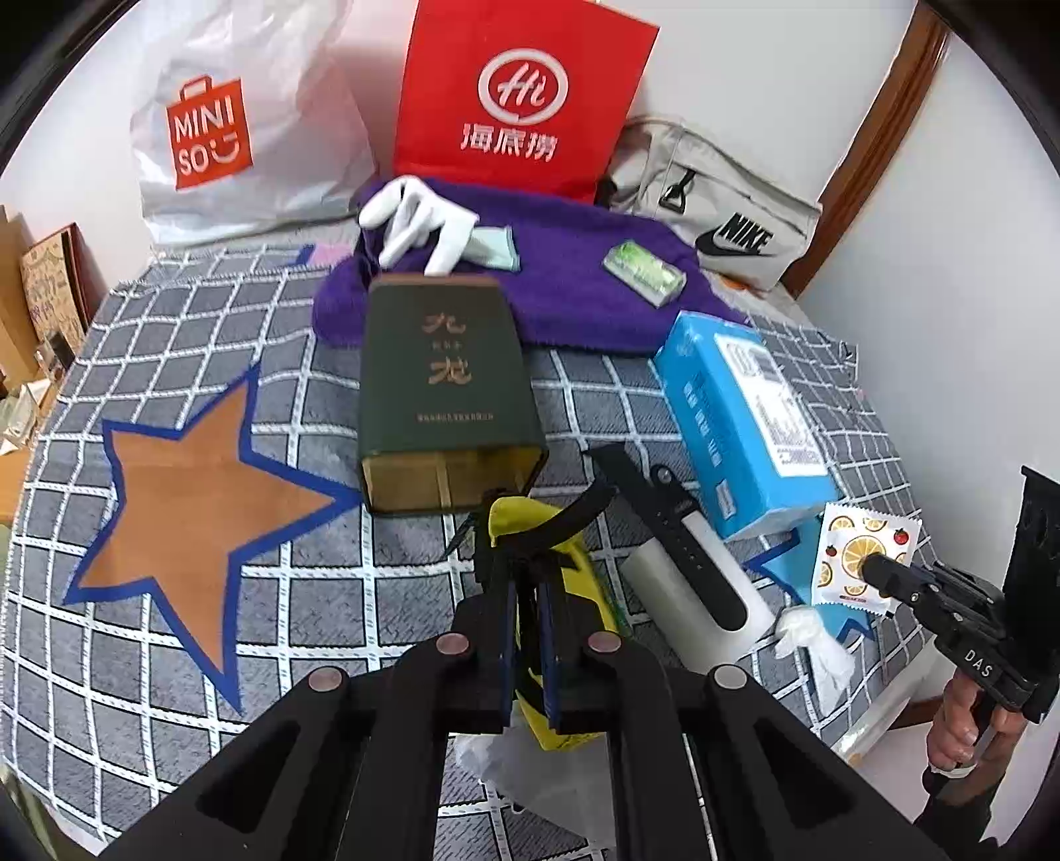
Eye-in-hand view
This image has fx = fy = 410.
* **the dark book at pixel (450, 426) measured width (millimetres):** 75
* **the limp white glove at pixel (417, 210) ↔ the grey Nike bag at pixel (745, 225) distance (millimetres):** 403
